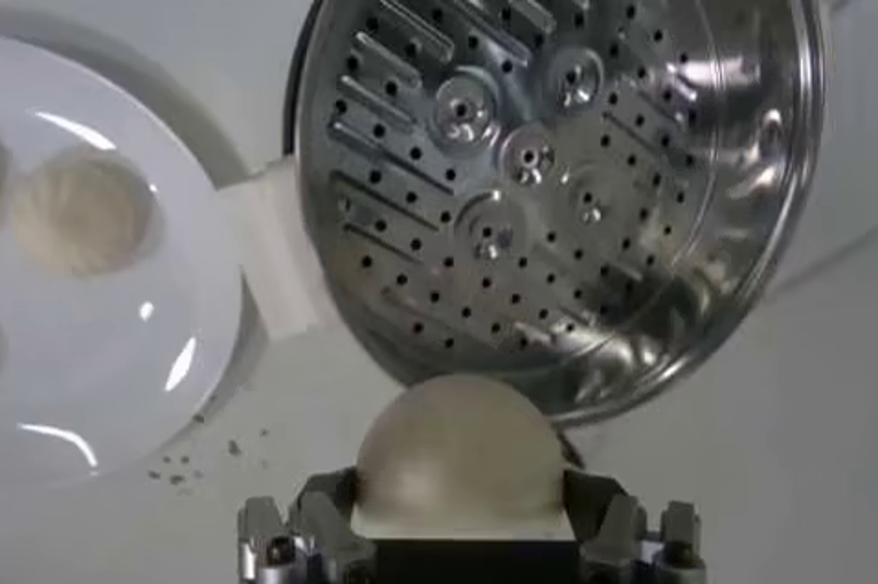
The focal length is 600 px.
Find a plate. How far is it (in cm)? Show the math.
Position in the image: (112, 346)
Opposite edges: (39, 48), (39, 485)
Span in the image = 485 - 48 = 437 px
Physical span: about 32.9 cm
Distance from the camera = focal length * physical span / span in the image = 600 * 32.9 / 437 = 45.2 cm
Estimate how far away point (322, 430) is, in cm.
55.4
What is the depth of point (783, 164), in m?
0.358
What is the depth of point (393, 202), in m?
0.359
